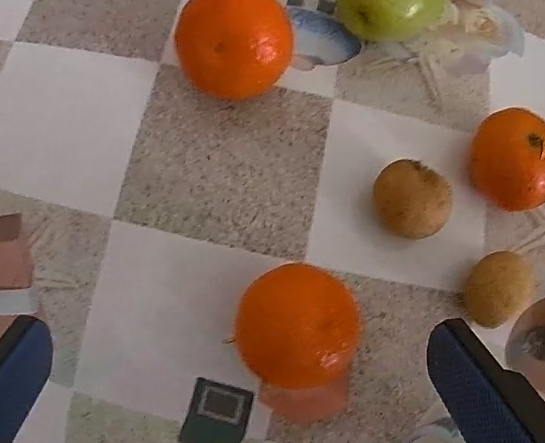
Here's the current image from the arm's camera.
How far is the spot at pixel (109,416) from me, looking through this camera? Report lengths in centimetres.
The depth of the spot at pixel (109,416) is 14.1 cm.
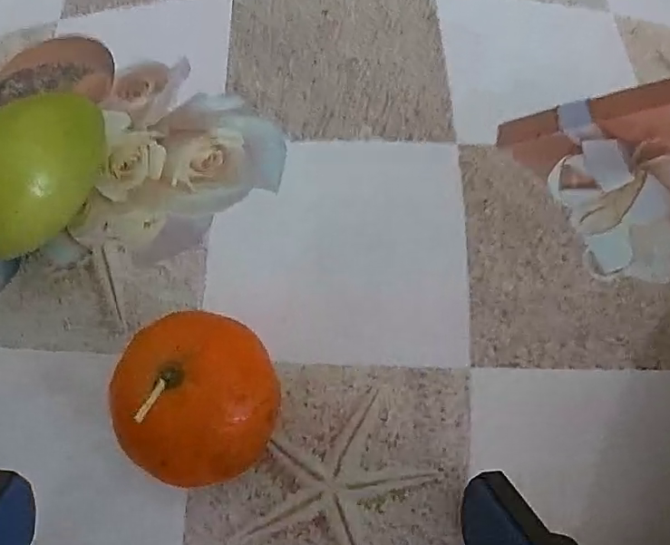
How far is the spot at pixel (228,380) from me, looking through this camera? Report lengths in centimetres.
The depth of the spot at pixel (228,380) is 10.5 cm.
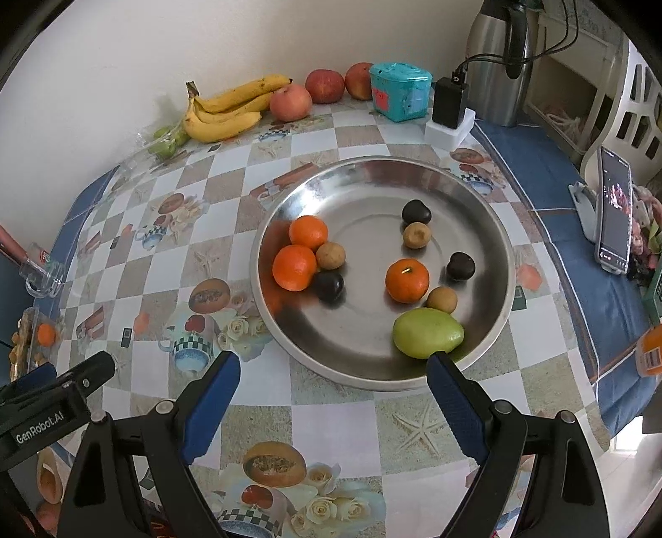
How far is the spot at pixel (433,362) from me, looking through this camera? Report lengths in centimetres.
The depth of the spot at pixel (433,362) is 9.9 cm.
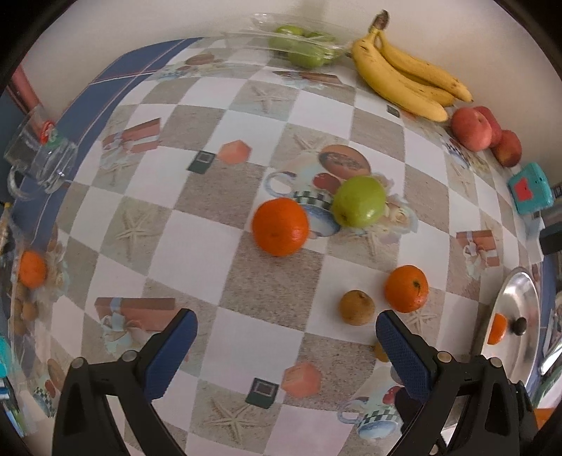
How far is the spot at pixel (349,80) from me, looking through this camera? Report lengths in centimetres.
The depth of the spot at pixel (349,80) is 23.5 cm.
